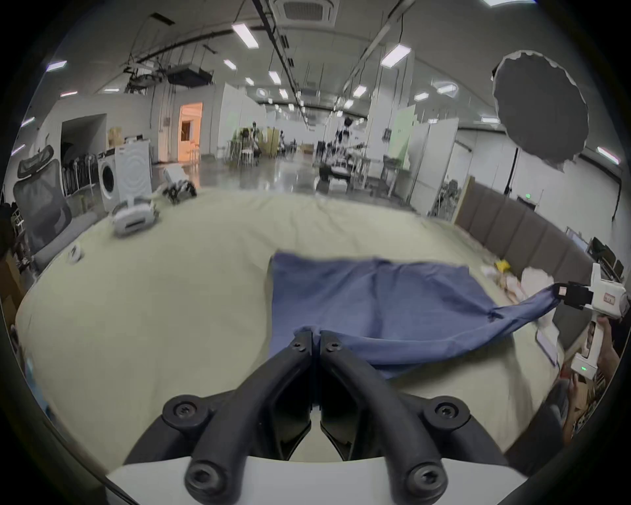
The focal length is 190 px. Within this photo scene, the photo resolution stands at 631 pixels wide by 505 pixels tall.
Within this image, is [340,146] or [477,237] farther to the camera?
[340,146]

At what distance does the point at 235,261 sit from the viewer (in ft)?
1.33

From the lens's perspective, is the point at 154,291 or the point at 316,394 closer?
the point at 316,394

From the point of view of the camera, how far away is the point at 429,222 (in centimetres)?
97.6

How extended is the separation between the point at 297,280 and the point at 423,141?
3.85 meters

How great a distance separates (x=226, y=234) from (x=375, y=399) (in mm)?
540

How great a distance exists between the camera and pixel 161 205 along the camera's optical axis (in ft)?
2.07

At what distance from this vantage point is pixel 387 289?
384 mm

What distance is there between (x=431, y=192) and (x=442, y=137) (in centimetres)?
96.6

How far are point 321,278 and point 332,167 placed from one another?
393.2 centimetres

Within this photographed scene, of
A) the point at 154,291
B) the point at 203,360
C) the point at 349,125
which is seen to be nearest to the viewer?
the point at 203,360

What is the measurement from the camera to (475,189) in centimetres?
87.1

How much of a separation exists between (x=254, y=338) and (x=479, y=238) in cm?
125.3

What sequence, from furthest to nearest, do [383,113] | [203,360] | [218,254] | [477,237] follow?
[383,113]
[477,237]
[218,254]
[203,360]

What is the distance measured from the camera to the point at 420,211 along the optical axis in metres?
2.84

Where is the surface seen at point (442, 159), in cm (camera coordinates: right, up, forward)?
(192.4, 141.9, 219.1)

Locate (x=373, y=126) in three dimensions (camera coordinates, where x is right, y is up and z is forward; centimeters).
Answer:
(177.2, 393.2, 476.1)

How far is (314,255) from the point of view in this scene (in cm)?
47.8

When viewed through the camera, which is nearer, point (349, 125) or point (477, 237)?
point (477, 237)

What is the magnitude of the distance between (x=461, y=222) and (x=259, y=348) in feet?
4.46

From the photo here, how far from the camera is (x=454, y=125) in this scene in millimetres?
1789

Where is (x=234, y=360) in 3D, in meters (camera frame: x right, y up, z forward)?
(-0.114, -0.151, 0.217)

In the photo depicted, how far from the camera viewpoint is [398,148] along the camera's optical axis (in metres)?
3.33
